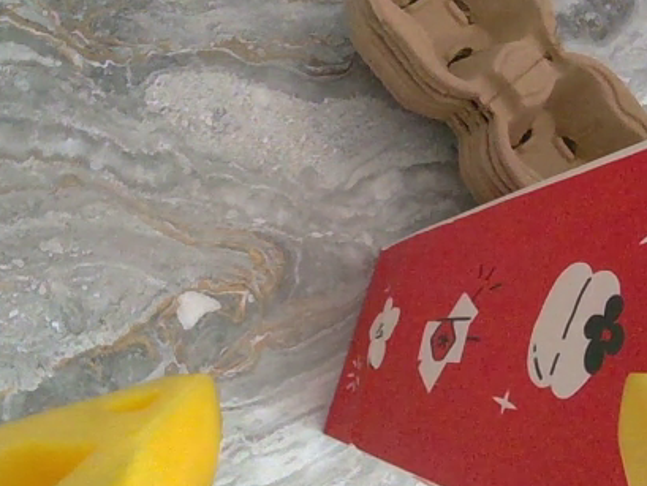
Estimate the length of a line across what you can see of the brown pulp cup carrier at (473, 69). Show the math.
True size ≈ 10.2 cm
Opposite edges: (418, 113), (551, 8)
Size in pixels = sqrt((551 - 418)^2 + (113 - 8)^2) = 169 px
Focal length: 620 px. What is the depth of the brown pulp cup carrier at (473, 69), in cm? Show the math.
Distance from the camera = focal length * true size / size in pixels = 620 * 10.2 / 169 = 37.4 cm
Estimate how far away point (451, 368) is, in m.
0.230
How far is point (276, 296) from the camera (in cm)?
34.5
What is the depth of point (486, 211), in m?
0.260
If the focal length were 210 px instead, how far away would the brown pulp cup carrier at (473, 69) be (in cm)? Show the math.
Distance from the camera = focal length * true size / size in pixels = 210 * 10.2 / 169 = 12.7 cm
